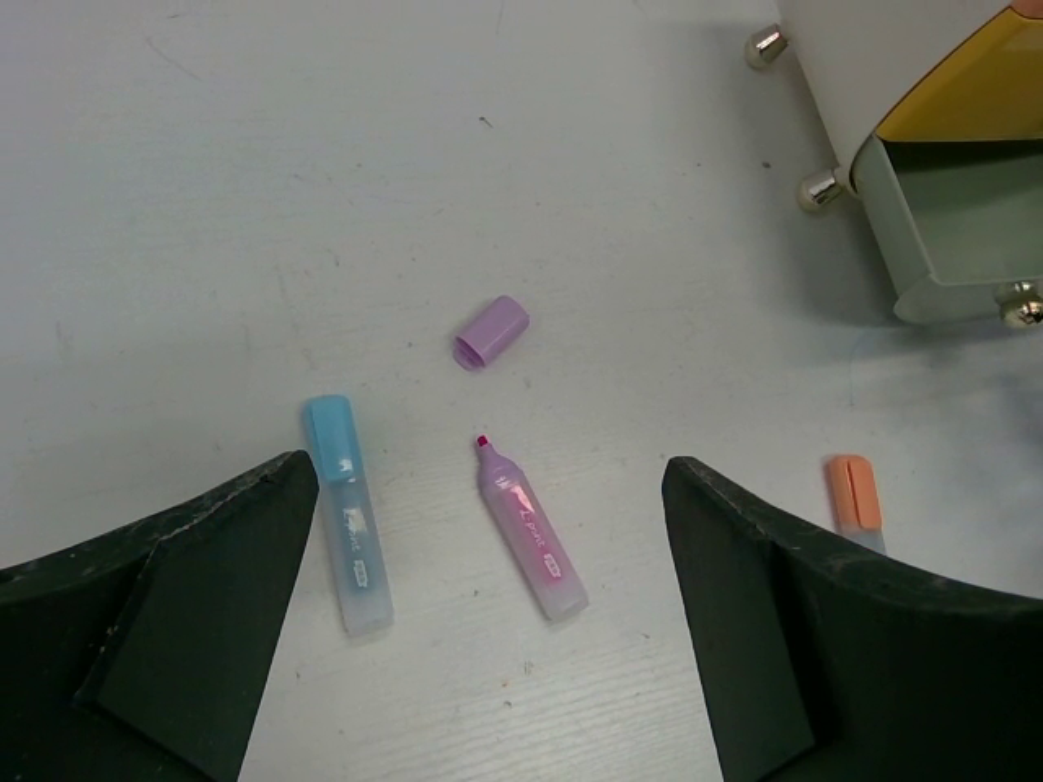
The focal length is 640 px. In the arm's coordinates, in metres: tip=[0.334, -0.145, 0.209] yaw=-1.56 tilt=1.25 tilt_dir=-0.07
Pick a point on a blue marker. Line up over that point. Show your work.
Blue marker: pixel (352, 541)
Going straight down, the gripper lands at: (406, 558)
Offset right in the image ≈ -0.028 m
Offset up in the image ≈ 0.006 m
Image right, in the arm's axes = (cos(yaw), sin(yaw)) = (cos(-1.56), sin(-1.56)) = (0.011, -1.000)
Image up, in the arm's axes = (-sin(yaw), cos(yaw)) = (1.000, 0.011)
Move = offset right × image right + offset up × image up = -0.028 × (0.011, -1.000) + 0.006 × (1.000, 0.011) = (0.006, 0.028) m
New position = tip + move = (0.334, -0.145) + (0.006, 0.028) = (0.340, -0.117) m
Length of the move = √(0.006² + 0.028²) = 0.029 m
Lined up before moving (within 0.02 m)? 0.029 ≥ 0.02, so no
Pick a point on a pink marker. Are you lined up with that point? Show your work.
Pink marker: pixel (506, 489)
Going straight down, the gripper lands at: (406, 558)
Offset right in the image ≈ 0.047 m
Offset up in the image ≈ 0.035 m
Image right, in the arm's axes = (cos(yaw), sin(yaw)) = (cos(-1.56), sin(-1.56)) = (0.011, -1.000)
Image up, in the arm's axes = (-sin(yaw), cos(yaw)) = (1.000, 0.011)
Move = offset right × image right + offset up × image up = 0.047 × (0.011, -1.000) + 0.035 × (1.000, 0.011) = (0.036, -0.047) m
New position = tip + move = (0.334, -0.145) + (0.036, -0.047) = (0.370, -0.192) m
Length of the move = √(0.036² + (-0.047)²) = 0.059 m
Lined up (within 0.02 m)? 0.059 ≥ 0.02, so no
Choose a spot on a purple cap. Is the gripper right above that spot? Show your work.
Purple cap: pixel (501, 321)
Going straight down, the gripper lands at: (406, 558)
Offset right in the image ≈ 0.041 m
Offset up in the image ≈ 0.128 m
Image right, in the arm's axes = (cos(yaw), sin(yaw)) = (cos(-1.56), sin(-1.56)) = (0.011, -1.000)
Image up, in the arm's axes = (-sin(yaw), cos(yaw)) = (1.000, 0.011)
Move = offset right × image right + offset up × image up = 0.041 × (0.011, -1.000) + 0.128 × (1.000, 0.011) = (0.128, -0.040) m
New position = tip + move = (0.334, -0.145) + (0.128, -0.040) = (0.462, -0.185) m
Length of the move = √(0.128² + (-0.040)²) = 0.134 m
Lined up (within 0.02 m)? 0.134 ≥ 0.02, so no
